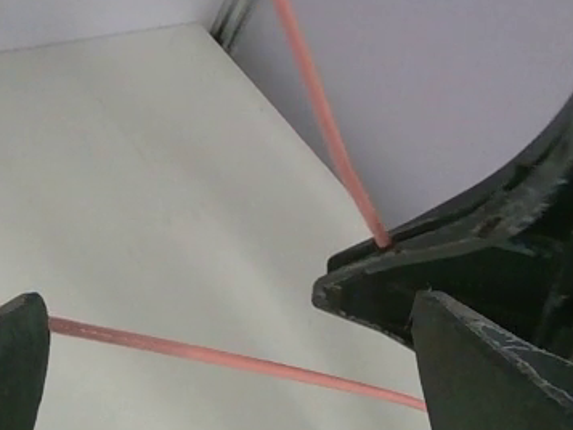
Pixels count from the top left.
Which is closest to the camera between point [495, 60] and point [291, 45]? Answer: point [495, 60]
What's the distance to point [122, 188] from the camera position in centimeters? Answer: 68.3
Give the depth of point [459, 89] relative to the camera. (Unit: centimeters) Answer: 77.3
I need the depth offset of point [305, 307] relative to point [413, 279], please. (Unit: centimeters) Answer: 46.1
